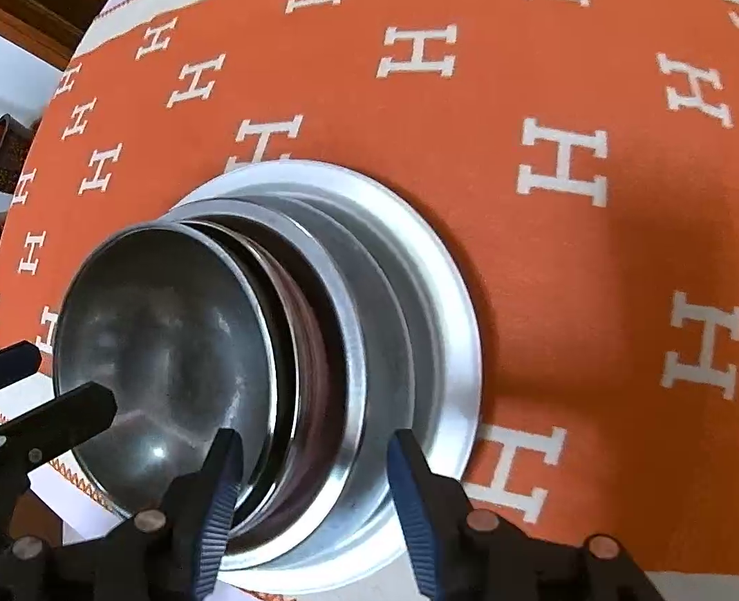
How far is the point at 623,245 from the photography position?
173mm

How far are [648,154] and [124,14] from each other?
0.544 metres

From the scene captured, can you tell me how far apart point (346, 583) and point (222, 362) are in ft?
0.388

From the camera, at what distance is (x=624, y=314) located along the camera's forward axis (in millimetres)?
168

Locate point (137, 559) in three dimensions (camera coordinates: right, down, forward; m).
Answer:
(-0.041, 0.047, 0.057)

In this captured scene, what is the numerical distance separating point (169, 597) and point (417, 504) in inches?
2.28

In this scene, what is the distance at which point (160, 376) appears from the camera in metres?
0.146

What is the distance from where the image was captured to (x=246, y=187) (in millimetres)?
220

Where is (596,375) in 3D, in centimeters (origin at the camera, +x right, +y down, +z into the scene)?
(10.2, 3.1, 16.7)

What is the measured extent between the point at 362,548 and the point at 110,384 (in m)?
0.130

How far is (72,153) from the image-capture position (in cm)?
32.3

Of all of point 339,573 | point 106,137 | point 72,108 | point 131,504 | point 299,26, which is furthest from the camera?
point 72,108

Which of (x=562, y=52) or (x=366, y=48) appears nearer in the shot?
(x=562, y=52)

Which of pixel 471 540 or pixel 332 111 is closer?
pixel 471 540

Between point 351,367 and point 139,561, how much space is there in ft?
0.286

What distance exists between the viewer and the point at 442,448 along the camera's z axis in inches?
6.41

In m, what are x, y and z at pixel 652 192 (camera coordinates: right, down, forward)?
(0.143, -0.055, 0.172)

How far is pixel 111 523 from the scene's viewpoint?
228 millimetres

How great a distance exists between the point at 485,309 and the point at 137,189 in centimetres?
25.6

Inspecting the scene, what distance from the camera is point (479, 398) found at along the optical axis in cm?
16.3

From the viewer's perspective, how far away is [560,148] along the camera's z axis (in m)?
0.190

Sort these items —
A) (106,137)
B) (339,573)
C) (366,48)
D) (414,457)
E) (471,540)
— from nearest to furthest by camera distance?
(471,540) → (414,457) → (339,573) → (366,48) → (106,137)

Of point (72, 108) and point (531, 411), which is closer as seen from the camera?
point (531, 411)
